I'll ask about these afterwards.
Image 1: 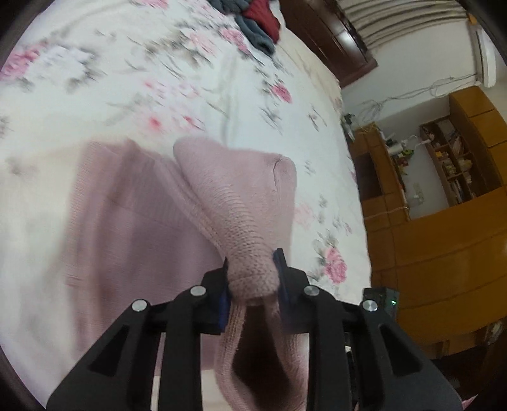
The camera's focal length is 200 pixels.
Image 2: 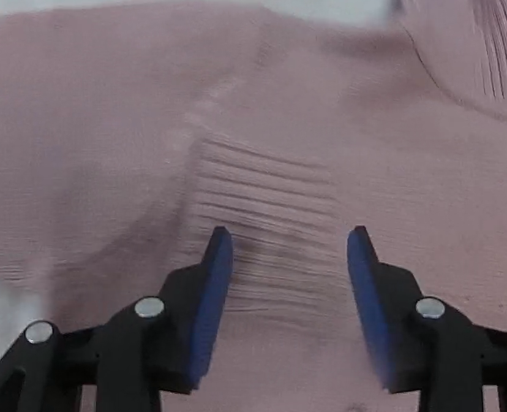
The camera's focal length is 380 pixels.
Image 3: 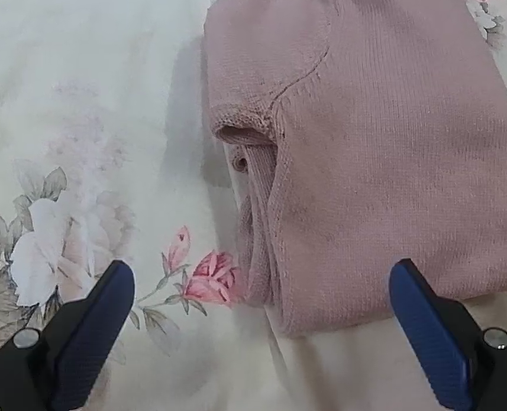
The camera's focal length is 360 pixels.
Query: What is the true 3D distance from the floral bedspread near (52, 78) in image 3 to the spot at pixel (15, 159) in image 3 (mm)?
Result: 81
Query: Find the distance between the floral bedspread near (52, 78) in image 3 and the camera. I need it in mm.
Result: 268
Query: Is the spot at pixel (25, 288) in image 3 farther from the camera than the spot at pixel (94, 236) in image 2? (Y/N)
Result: Y
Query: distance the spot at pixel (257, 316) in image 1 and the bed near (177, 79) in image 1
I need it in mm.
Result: 377
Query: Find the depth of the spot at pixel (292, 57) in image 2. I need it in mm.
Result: 199
